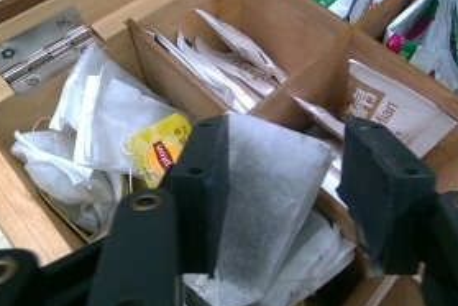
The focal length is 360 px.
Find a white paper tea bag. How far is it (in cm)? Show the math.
Position in the image: (271, 194)
Edge pixels: (256, 299), (280, 127)
Apparent size = √((280 - 256)² + (299 - 127)²) = 174 px
Real size ≈ 5.0 cm
Depth = focal length × real size / apparent size = 360 × 5.0 / 174 = 10.3 cm
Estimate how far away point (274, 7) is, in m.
0.18
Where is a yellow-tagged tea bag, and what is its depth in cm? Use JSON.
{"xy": [160, 148], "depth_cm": 13.8}
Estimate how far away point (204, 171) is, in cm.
7.3
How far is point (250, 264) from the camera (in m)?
0.10
